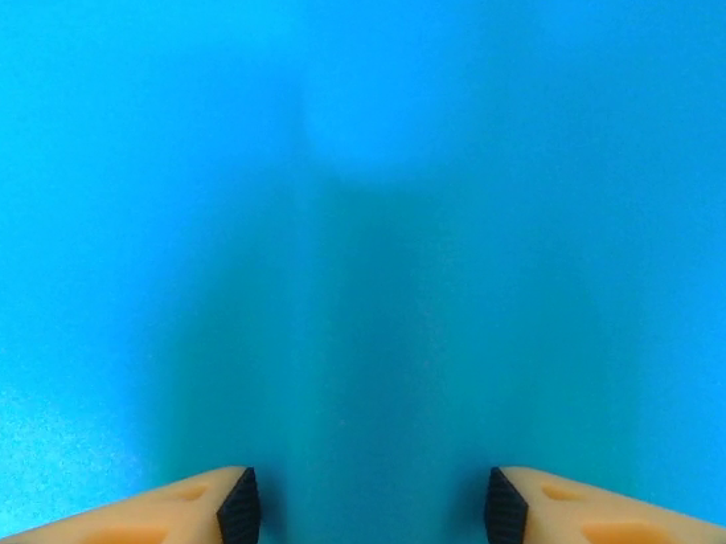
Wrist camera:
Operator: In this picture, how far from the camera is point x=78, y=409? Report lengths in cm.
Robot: 9.3 cm.
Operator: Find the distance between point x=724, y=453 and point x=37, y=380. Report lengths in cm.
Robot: 12.3 cm.
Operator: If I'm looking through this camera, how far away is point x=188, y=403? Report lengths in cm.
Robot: 9.2 cm.
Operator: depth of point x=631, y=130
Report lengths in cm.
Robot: 8.5 cm.
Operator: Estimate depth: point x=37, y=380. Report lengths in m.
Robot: 0.093 m.
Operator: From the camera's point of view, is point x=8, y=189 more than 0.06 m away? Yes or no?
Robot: Yes.
